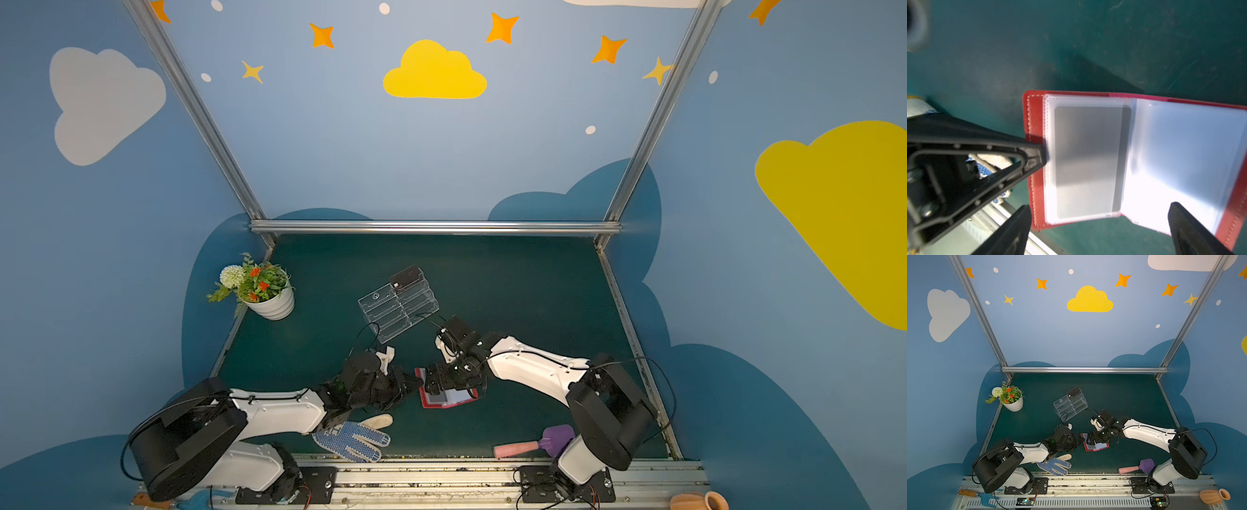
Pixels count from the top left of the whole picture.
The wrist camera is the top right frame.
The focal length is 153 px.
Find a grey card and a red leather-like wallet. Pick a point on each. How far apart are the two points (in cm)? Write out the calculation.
Grey card: pixel (1088, 160), depth: about 10.9 cm
Red leather-like wallet: pixel (1036, 188), depth: about 10.8 cm
Gap across the image: about 4.1 cm
Depth gap = 10.9 - 10.8 = 0.1 cm
Distance = sqrt(gap across the image^2 + depth gap^2) = sqrt(4.1^2 + 0.1^2) = 4.1 cm
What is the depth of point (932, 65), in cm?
22.3
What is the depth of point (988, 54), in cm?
16.9
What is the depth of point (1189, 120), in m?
0.097
